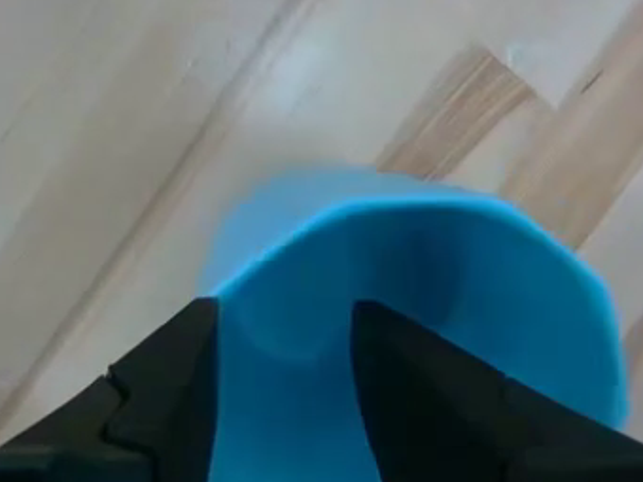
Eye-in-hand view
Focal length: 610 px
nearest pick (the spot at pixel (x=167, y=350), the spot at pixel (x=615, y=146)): the spot at pixel (x=167, y=350)
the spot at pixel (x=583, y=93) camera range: 22.9 cm
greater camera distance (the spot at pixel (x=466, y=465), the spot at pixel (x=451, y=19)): the spot at pixel (x=451, y=19)
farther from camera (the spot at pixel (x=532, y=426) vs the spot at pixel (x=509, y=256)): the spot at pixel (x=509, y=256)
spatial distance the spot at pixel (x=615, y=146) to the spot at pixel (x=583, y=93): 2.5 cm
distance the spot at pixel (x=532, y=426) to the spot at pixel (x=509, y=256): 9.0 cm
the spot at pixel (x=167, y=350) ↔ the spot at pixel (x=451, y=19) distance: 16.6 cm
